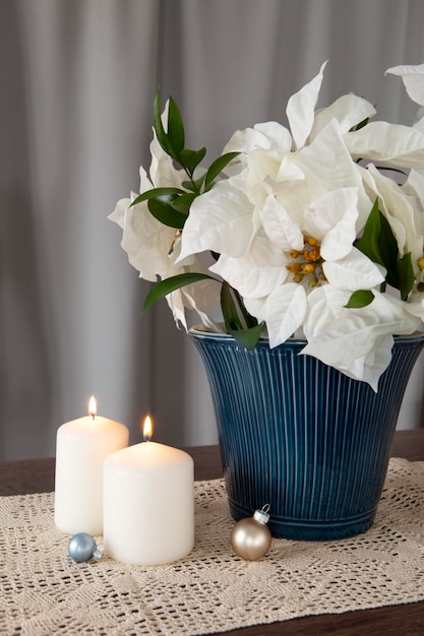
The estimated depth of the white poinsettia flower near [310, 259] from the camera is 819 millimetres.
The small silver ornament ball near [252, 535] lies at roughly 839 millimetres from the camera.
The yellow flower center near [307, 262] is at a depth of 825 millimetres.
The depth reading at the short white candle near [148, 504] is 820 millimetres.
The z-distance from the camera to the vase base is 881 millimetres.
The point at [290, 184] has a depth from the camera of 795 millimetres.
